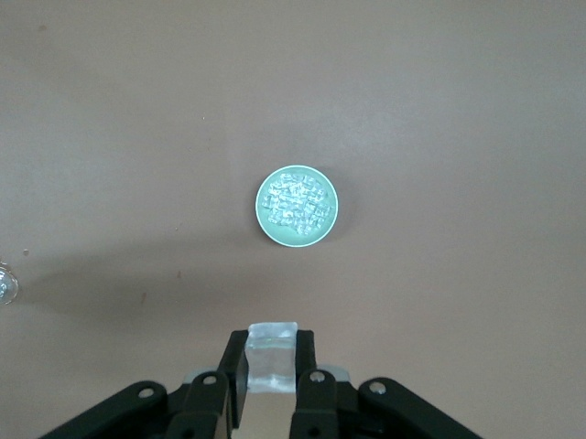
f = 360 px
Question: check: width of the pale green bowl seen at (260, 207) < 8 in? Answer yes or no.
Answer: Yes.

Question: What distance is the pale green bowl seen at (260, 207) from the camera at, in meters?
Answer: Around 0.586 m.

